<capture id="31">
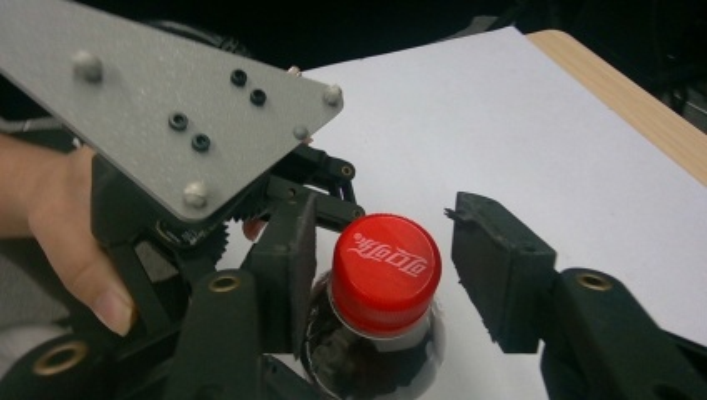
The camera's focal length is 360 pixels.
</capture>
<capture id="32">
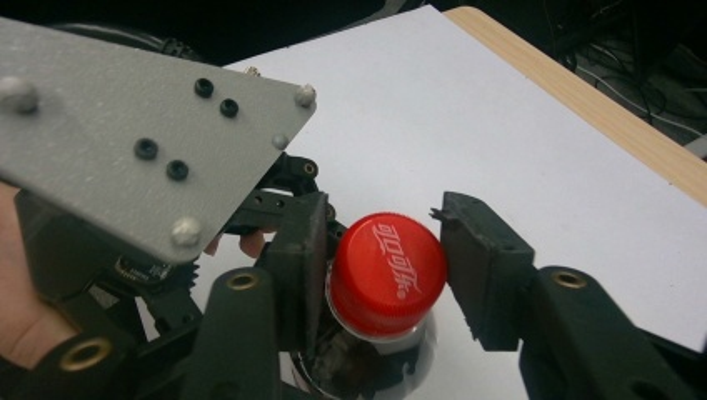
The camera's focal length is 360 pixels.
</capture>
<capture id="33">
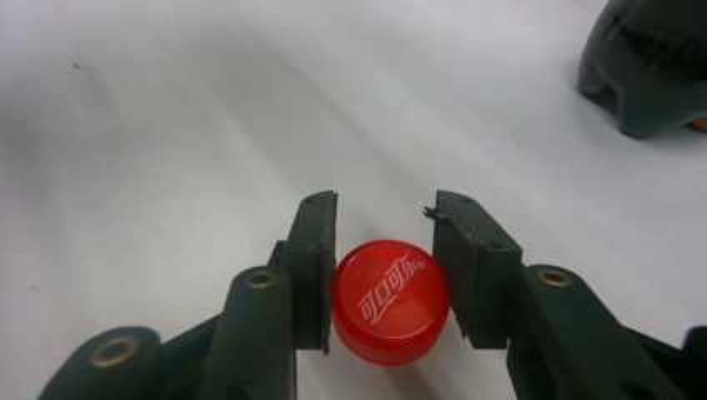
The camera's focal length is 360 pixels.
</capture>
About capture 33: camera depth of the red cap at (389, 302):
7.2 cm
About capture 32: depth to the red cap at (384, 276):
10.4 cm
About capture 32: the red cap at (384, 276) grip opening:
3.2 cm
